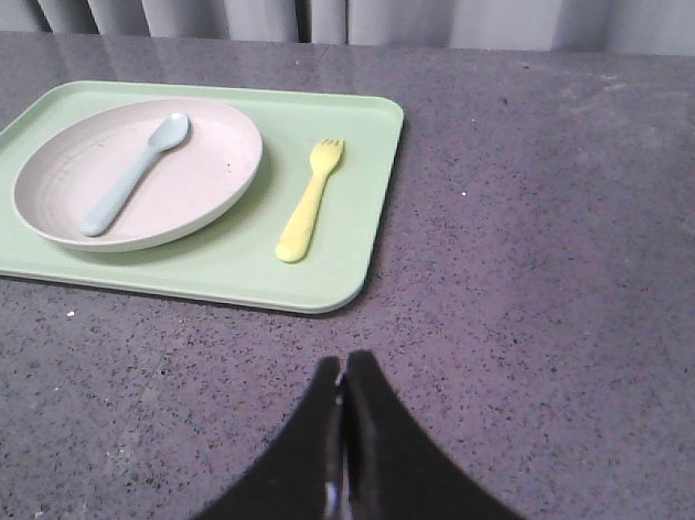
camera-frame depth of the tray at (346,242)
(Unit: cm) 40.2
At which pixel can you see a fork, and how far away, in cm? (307,208), 42.5 cm
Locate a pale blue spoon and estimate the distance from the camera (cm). (136,172), 45.9 cm
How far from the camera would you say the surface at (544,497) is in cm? 27.4
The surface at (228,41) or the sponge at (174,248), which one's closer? sponge not visible
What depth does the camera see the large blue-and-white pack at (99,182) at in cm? not in this picture
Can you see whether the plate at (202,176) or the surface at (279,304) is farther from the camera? plate at (202,176)
